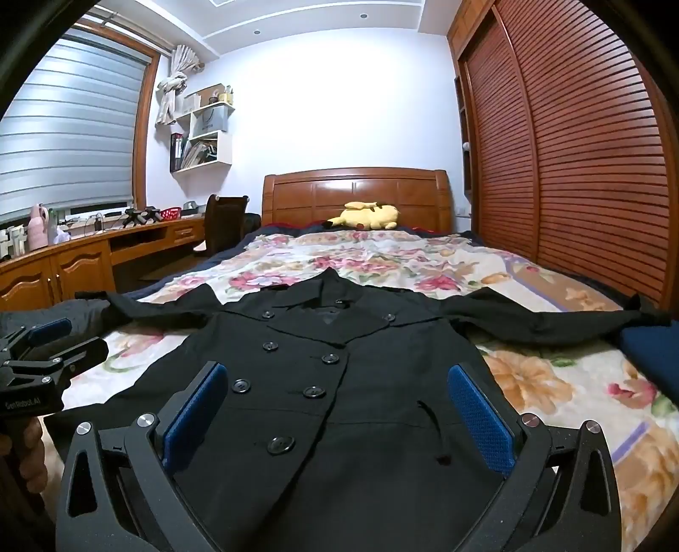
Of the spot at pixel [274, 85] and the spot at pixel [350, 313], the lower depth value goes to the spot at pixel [350, 313].
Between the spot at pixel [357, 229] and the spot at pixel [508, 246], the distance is 37.2 inches.
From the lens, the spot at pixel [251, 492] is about 5.7 inches away.
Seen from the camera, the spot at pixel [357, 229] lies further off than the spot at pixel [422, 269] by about 33.0 inches.
